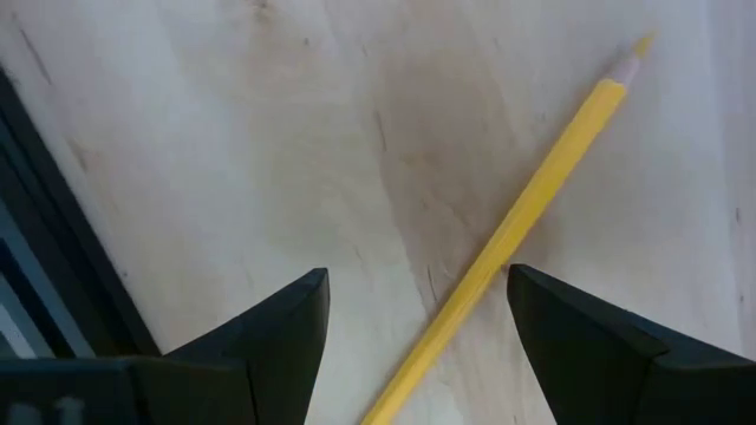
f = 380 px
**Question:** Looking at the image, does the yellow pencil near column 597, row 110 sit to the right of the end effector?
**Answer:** yes

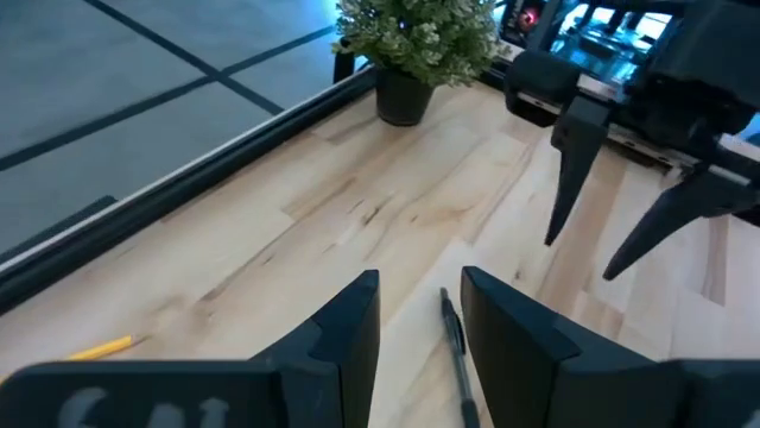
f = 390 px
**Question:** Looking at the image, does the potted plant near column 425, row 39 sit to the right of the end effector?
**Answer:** yes

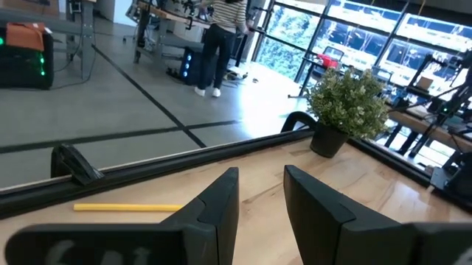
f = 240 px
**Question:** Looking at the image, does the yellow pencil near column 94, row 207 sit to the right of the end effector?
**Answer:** no

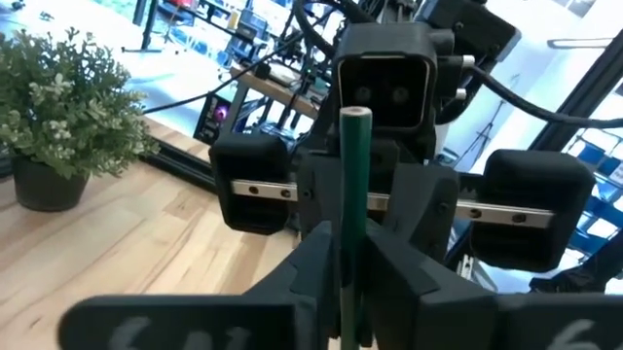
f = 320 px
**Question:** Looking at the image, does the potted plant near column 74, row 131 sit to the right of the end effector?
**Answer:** no

